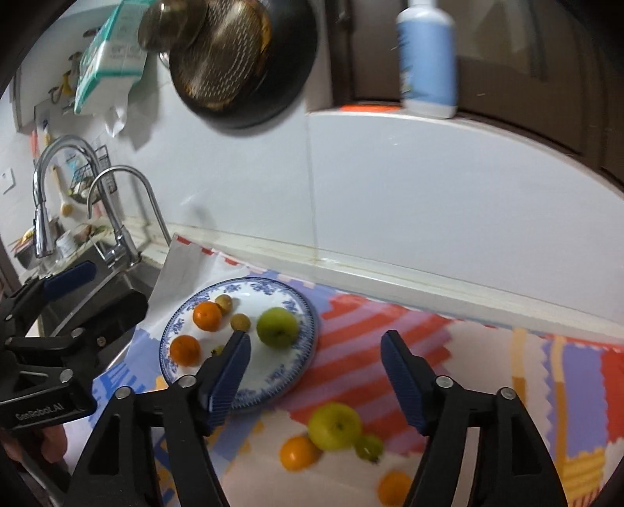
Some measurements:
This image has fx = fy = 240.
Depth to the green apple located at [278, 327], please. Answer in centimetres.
26.5
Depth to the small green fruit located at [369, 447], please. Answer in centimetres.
16.6
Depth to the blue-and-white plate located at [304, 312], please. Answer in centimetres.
31.7
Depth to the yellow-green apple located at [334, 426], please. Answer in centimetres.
16.9
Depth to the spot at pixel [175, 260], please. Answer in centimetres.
34.8
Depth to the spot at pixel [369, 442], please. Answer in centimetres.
16.9
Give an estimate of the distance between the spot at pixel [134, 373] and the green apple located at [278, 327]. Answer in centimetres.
23.1
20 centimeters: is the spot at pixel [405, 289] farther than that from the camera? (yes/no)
Yes.
